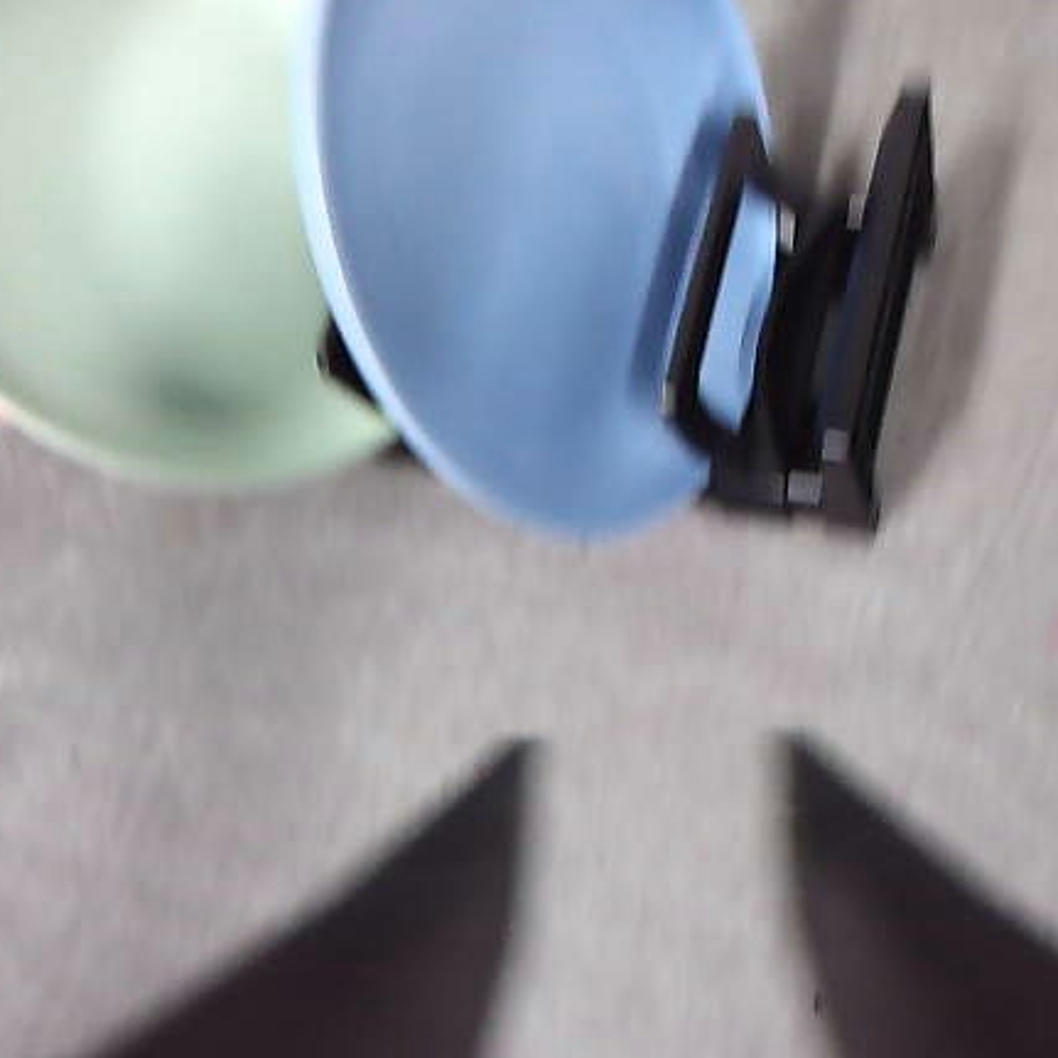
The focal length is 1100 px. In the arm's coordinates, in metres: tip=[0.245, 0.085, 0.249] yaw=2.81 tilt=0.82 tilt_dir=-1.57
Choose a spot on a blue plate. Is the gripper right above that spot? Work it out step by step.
Blue plate: at (519, 214)
Spot straight below the gripper: (896, 895)
Offset right in the image ≈ -0.077 m
Offset up in the image ≈ 0.171 m
Image right, in the arm's axes = (cos(yaw), sin(yaw)) = (cos(2.81), sin(2.81)) = (-0.946, 0.326)
Image up, in the arm's axes = (-sin(yaw), cos(yaw)) = (-0.326, -0.946)
Move = offset right × image right + offset up × image up = -0.077 × (-0.946, 0.326) + 0.171 × (-0.326, -0.946) = (0.017, -0.187) m
Goal = tip + move = (0.245, 0.085) + (0.017, -0.187) = (0.262, -0.102) m
Length of the move = √(0.017² + (-0.187)²) = 0.188 m
Lined up (within 0.02 m)? 0.188 ≥ 0.02, so no
